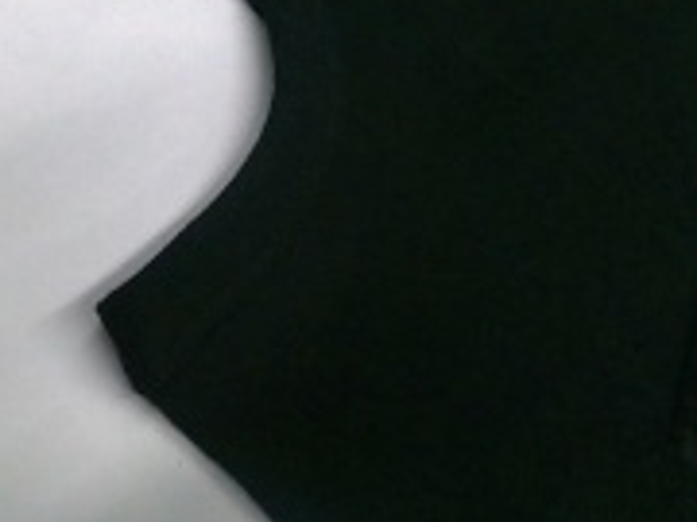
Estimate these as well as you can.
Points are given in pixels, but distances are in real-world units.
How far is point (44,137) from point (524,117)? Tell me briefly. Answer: It comes to 10.8 cm.
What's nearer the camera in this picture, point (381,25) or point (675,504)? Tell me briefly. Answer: Point (675,504) is in front.
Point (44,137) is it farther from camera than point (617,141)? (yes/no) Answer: no
